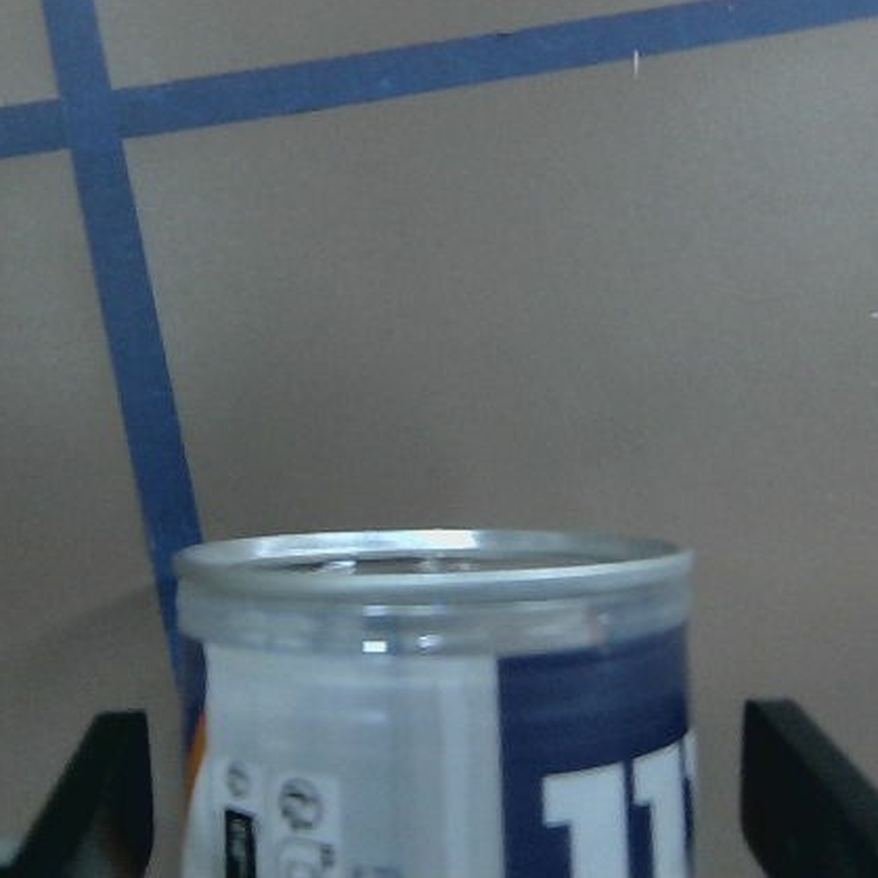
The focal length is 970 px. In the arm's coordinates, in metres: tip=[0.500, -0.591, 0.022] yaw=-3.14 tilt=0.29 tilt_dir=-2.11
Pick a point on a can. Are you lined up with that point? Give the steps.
Can: at (436, 713)
Spot straight below the gripper: (439, 728)
Gap right in the picture ~ -0.005 m
Gap up in the picture ~ 0.007 m
Picture right, in the arm's axes = (cos(yaw), sin(yaw)) = (cos(-3.14), sin(-3.14)) = (-1.000, -0.002)
Picture up, in the arm's axes = (-sin(yaw), cos(yaw)) = (0.002, -1.000)
Move = gap right * picture right + gap up * picture up = -0.005 * (-1.000, -0.002) + 0.007 * (0.002, -1.000) = (0.005, -0.007) m
New position = tip + move = (0.500, -0.591) + (0.005, -0.007) = (0.505, -0.598) m
Length of the move = sqrt(0.005**2 + (-0.007)**2) = 0.009 m
Lined up (within 0.02 m)? 0.009 < 0.02, so yes
